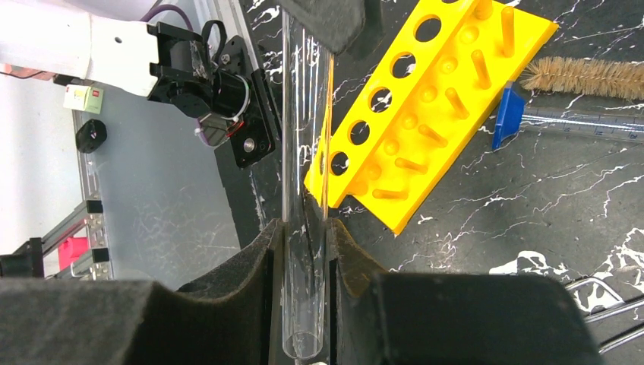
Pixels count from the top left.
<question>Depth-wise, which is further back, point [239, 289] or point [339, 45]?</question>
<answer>point [339, 45]</answer>
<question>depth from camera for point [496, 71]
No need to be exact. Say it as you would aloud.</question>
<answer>two hundred ninety-three millimetres</answer>
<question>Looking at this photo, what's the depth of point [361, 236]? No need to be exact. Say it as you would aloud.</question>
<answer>three hundred seventy-one millimetres</answer>
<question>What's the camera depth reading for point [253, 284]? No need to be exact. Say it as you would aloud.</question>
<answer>seventy-four millimetres</answer>
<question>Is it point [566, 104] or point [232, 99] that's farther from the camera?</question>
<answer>point [232, 99]</answer>
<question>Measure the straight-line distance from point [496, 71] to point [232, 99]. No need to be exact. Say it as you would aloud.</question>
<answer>three hundred fourteen millimetres</answer>
